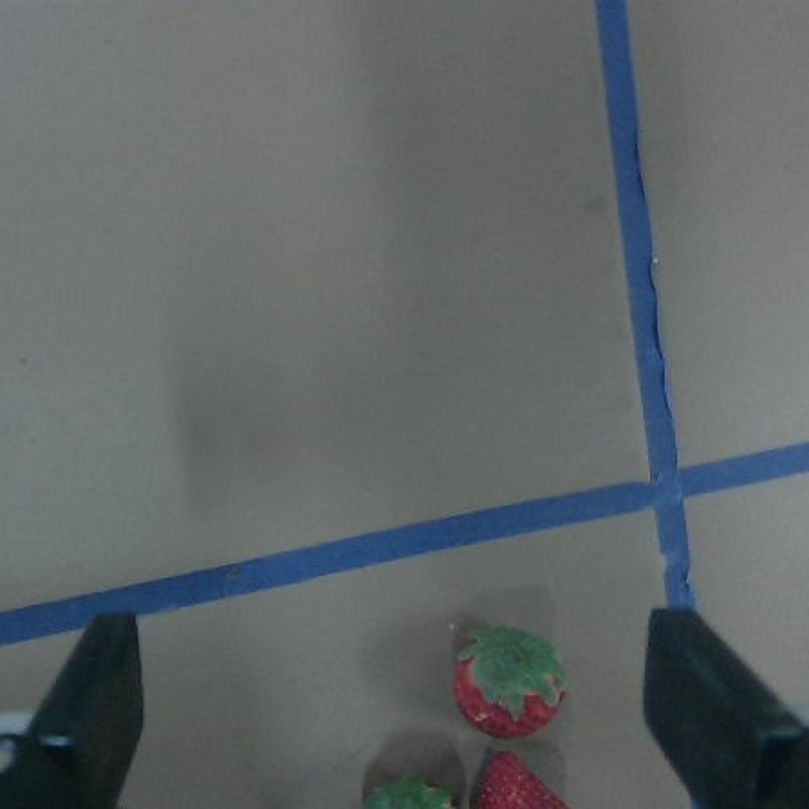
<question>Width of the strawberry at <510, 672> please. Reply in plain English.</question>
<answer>I'd put it at 0.031 m.</answer>
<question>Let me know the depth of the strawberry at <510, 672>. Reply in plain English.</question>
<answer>Depth: 0.238 m.</answer>
